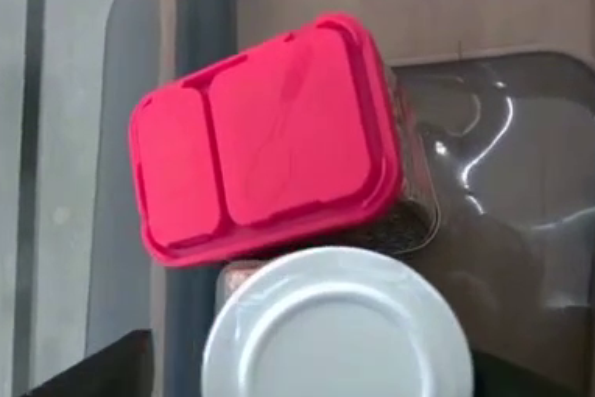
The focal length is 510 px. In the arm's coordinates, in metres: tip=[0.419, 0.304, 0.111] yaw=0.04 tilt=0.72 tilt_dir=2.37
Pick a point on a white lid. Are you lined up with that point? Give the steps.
White lid: pixel (340, 383)
Going straight down, the gripper lands at: (289, 352)
Gap right in the image ≈ 0.020 m
Gap up in the image ≈ -0.004 m
Image right, in the arm's axes = (cos(yaw), sin(yaw)) = (cos(0.04), sin(0.04)) = (0.999, 0.040)
Image up, in the arm's axes = (-sin(yaw), cos(yaw)) = (-0.040, 0.999)
Move = gap right · image right + gap up · image up = 0.020 · (0.999, 0.040) + (-0.004) · (-0.040, 0.999) = (0.020, -0.003) m
Target = tip + move = (0.419, 0.304) + (0.020, -0.003) = (0.439, 0.301) m
Distance to move = √(0.020² + (-0.003)²) = 0.02022 m
Lined up (within 0.02 m)? 0.02022 ≥ 0.02, so no
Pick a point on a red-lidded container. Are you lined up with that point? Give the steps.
Red-lidded container: pixel (262, 136)
Going straight down, the gripper lands at: (289, 352)
Gap right in the image ≈ -0.002 m
Gap up in the image ≈ 0.047 m
Image right, in the arm's axes = (cos(yaw), sin(yaw)) = (cos(0.04), sin(0.04)) = (0.999, 0.040)
Image up, in the arm's axes = (-sin(yaw), cos(yaw)) = (-0.040, 0.999)
Move = gap right · image right + gap up · image up = -0.002 · (0.999, 0.040) + 0.047 · (-0.040, 0.999) = (-0.004, 0.047) m
Target = tip + move = (0.419, 0.304) + (-0.004, 0.047) = (0.415, 0.351) m
Distance to move = √((-0.004)² + 0.047²) = 0.047 m
Lined up (within 0.02 m)? 0.047 ≥ 0.02, so no
